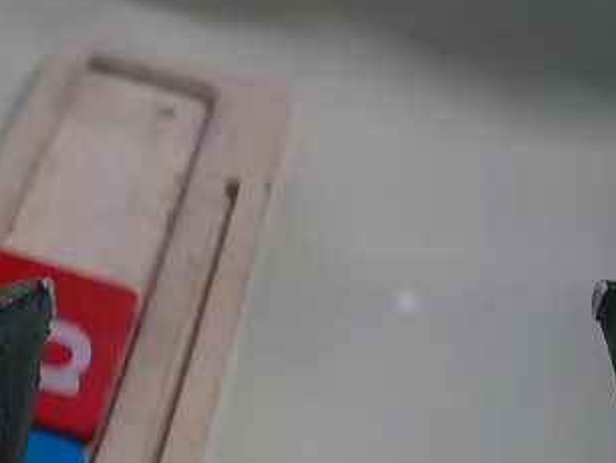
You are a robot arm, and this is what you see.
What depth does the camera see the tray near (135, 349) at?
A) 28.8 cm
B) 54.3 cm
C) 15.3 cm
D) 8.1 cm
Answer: C
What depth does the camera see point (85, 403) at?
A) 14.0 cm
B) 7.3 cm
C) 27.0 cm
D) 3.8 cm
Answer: A
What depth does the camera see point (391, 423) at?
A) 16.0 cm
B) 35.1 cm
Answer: A
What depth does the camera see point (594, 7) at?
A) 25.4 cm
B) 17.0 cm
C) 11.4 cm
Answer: A
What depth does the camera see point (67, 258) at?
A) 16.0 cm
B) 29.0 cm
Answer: A
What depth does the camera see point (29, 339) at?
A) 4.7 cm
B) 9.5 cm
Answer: B
